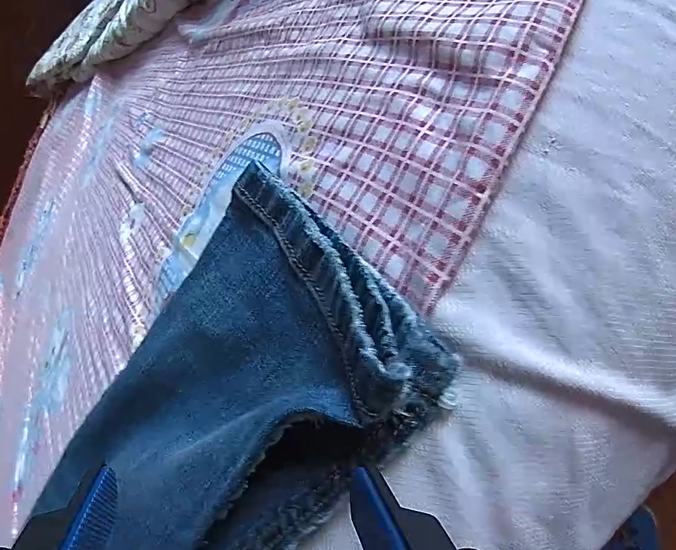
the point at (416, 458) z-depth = 15 cm
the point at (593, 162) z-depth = 14 cm
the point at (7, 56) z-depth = 138 cm
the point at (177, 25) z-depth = 55 cm
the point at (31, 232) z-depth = 93 cm
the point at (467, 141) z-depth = 17 cm
